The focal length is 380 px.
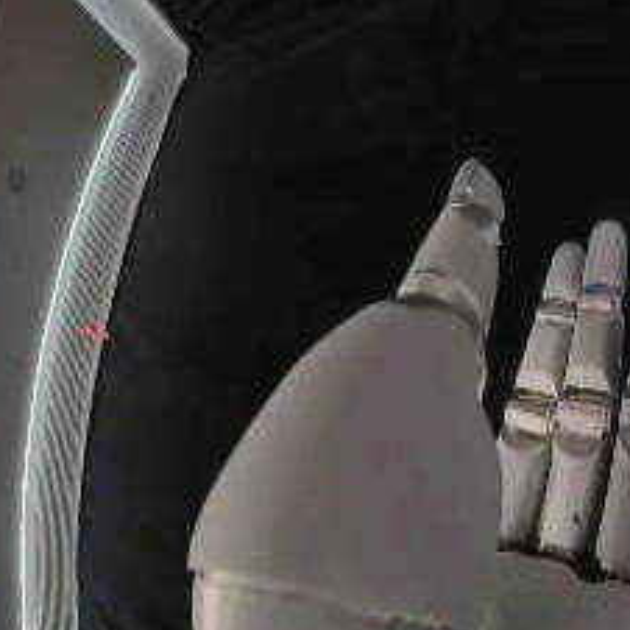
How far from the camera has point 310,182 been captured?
3.150 ft

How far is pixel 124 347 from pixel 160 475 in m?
0.453

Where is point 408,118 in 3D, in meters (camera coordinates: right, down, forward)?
(0.201, -0.375, 0.838)

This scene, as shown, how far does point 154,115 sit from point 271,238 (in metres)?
1.062

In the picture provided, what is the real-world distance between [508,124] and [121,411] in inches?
52.45

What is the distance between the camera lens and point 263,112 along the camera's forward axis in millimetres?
1183

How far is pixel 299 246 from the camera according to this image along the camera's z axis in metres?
0.923

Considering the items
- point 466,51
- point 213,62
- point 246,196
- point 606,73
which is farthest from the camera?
point 213,62

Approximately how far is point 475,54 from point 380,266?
1.594 feet

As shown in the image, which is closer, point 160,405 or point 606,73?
point 606,73

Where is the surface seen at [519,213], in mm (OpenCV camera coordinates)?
(370, -158, 621)

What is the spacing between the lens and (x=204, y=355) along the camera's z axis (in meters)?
1.036

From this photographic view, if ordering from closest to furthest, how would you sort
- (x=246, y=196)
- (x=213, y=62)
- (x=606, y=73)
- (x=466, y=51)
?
(x=606, y=73), (x=466, y=51), (x=246, y=196), (x=213, y=62)

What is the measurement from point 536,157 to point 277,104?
2.658 ft

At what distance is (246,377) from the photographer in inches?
36.26

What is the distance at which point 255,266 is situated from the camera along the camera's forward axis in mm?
1000

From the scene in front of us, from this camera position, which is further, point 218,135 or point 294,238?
point 218,135

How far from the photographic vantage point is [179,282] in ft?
3.923

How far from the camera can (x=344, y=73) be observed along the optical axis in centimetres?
101.6

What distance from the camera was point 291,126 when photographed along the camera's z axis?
107.8 cm

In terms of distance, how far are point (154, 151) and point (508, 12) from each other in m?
1.454

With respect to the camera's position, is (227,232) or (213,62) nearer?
(227,232)

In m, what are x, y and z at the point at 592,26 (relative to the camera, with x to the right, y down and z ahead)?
(0.587, -0.563, 0.617)
